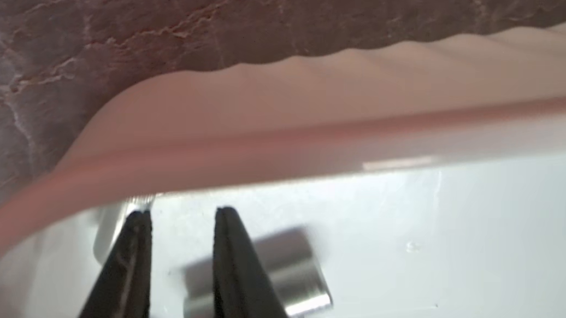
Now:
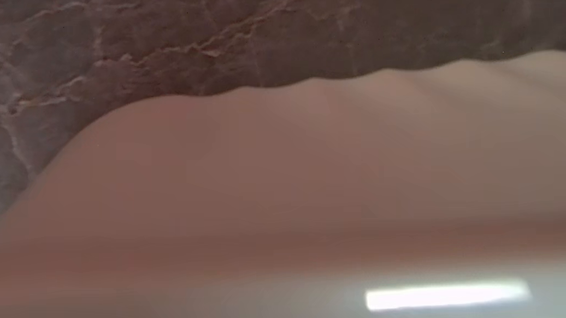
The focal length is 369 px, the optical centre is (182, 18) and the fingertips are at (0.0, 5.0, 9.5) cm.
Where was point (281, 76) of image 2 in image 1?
[237, 51]
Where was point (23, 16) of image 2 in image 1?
[23, 9]
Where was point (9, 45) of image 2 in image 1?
[11, 33]
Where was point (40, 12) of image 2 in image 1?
[37, 5]
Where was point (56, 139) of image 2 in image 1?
[52, 111]
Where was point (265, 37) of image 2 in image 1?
[223, 20]
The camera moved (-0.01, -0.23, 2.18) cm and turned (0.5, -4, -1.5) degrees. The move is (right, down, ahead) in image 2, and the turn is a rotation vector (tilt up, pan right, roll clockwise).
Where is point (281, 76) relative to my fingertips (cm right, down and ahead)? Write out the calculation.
In image 1: (237, 51)
Lens distortion: small, but non-square pixels can throw off triangulation
Estimated depth ≈ 9.2 cm
Right of the camera = (x - centre x) × depth / focal length = (281 - 182) × 9.2 / 369 = 2.5 cm
Down from the camera = (y - centre y) × depth / focal length = (76 - 18) × 9.2 / 369 = 1.4 cm
Offset = (right, down, depth) - fingertips = (2.5, 1.4, 9.2) - (0.0, 5.0, 9.5) = (2.5, -3.6, -0.3) cm
Between the fingers? no
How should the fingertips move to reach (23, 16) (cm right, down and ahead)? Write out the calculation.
In image 1: (23, 9)
Lens distortion: small
Without the rotation = (23, 9) rotated by (-0.5, 4, 1.5) degrees = (53, 9)
Parallax in x = 53 - 23 = 30 px
Pixels from centre = 53 - 182 = -129 px
Depth = (focal length × move right - pixels from centre × move ahead) / parallax = (369 × (-0.01) - (-129) × 2.18) / 30 = (-3.69 - (-281.22)) / 30 = 277.53 / 30 = 9.3 cm
Right of the camera = (x - centre x) × depth / focal length = (23 - 182) × 9.3 / 369 = -4.0 cm
Down from the camera = (y - centre y) × depth / focal length = (16 - 18) × 9.3 / 369 = -0.1 cm
Offset = (right, down, depth) - fingertips = (-4.0, -0.1, 9.3) - (0.0, 5.0, 9.5) = (-4.0, -5.1, -0.2) cm
Between the fingers? no
